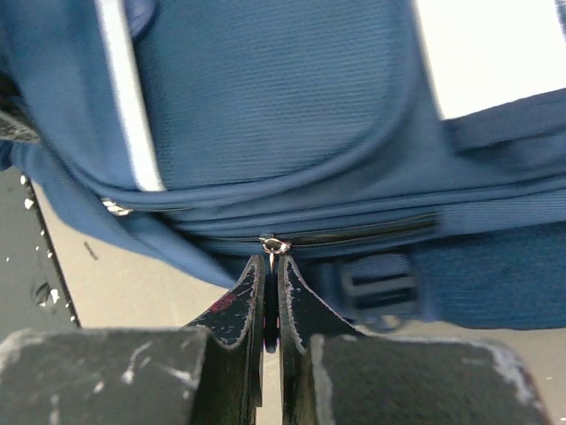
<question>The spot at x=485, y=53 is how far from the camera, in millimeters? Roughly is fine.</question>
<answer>Roughly 104mm</answer>
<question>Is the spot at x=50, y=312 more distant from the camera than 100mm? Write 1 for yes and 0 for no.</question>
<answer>1</answer>
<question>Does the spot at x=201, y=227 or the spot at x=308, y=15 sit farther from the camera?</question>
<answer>The spot at x=201, y=227</answer>
